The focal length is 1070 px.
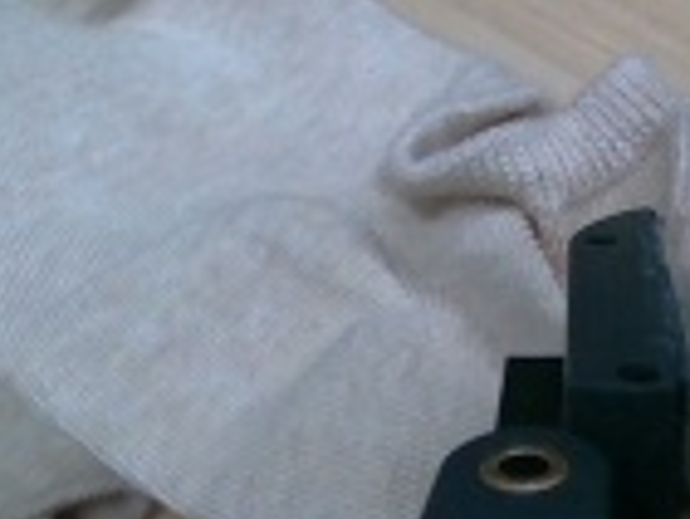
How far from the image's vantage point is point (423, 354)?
0.109m

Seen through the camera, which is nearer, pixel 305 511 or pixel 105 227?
pixel 305 511

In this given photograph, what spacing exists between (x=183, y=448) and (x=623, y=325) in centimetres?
4.8

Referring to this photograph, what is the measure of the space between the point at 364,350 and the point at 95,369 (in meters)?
0.028

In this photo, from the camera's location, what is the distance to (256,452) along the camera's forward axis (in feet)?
0.348

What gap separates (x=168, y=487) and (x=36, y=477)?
0.065 metres

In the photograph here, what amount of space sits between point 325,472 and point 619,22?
0.519ft

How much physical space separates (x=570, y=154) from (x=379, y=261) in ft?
0.087

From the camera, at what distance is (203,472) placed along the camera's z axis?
0.108 meters

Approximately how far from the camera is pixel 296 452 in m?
0.105

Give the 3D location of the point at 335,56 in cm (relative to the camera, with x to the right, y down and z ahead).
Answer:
(-0.1, -3.1, 16.8)

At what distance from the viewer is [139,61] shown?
169 mm

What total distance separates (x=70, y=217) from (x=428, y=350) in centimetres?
5.2

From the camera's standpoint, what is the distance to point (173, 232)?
5.31 inches

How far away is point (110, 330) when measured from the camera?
0.403 ft

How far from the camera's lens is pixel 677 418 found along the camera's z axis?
2.87 inches

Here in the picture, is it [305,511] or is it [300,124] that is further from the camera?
[300,124]

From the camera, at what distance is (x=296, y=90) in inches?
6.45

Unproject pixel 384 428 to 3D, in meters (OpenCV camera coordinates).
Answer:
(0.004, 0.016, 0.104)

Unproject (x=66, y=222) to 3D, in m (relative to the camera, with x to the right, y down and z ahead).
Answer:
(-0.032, -0.004, 0.138)

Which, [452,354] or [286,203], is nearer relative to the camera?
[452,354]
